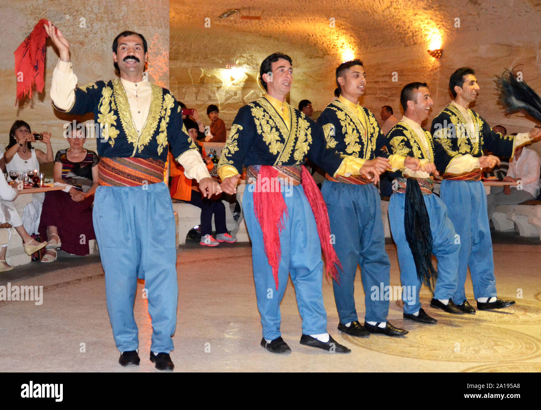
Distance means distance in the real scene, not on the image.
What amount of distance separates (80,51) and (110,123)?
3.87 metres

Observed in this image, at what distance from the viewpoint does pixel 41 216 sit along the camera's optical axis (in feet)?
21.0

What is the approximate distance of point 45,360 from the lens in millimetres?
3355

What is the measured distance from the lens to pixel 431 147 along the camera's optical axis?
171 inches

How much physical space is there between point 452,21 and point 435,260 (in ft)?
15.9

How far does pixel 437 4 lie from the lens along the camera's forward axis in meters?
9.22

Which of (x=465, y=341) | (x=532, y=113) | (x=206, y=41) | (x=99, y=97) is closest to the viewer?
(x=99, y=97)

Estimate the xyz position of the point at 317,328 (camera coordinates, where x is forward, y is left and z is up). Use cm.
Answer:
(356, -28, -74)

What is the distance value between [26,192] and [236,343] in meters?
2.95

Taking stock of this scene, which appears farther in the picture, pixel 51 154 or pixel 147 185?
pixel 51 154

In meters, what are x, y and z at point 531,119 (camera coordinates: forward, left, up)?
(8.28, -3.65, 1.19)

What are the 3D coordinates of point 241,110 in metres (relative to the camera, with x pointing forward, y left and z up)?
(3.56, 0.18, 0.57)

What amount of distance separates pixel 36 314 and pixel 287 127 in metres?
2.32

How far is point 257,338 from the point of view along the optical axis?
3805 mm

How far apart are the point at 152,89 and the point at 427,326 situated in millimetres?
2435

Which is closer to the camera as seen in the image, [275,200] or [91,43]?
[275,200]

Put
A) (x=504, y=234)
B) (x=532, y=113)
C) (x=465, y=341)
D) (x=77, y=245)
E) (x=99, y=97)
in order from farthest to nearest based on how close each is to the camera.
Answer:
(x=504, y=234) → (x=77, y=245) → (x=532, y=113) → (x=465, y=341) → (x=99, y=97)

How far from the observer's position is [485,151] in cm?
812

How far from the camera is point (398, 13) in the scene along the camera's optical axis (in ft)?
32.0

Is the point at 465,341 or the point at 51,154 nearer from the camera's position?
the point at 465,341

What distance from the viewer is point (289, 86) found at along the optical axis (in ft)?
11.7

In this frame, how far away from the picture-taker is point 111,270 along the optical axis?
3.15m

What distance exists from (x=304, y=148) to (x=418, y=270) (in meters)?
1.29
